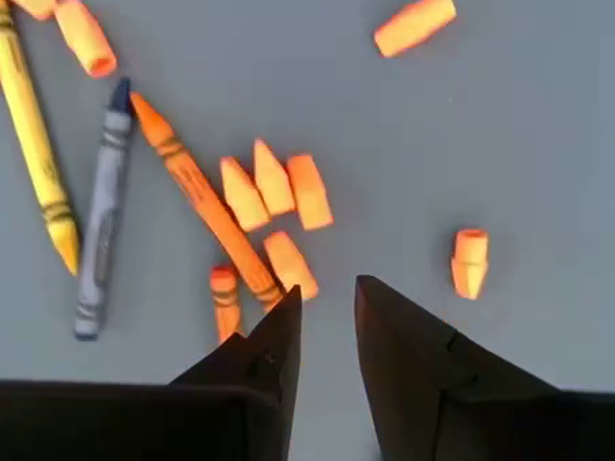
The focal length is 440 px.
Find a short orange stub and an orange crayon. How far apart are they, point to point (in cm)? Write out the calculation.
Short orange stub: at (425, 16), depth ~ 13.9 cm
Orange crayon: at (183, 167), depth ~ 14.5 cm
Difference across the image ~ 9.1 cm
Depth difference = 14.5 - 13.9 = 0.6 cm
Total distance = sqrt(difference across the image**2 + depth difference**2) = sqrt(9.1**2 + 0.6**2) = 9.1 cm
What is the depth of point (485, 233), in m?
0.159
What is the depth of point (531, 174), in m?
0.162
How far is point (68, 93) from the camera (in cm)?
14.4
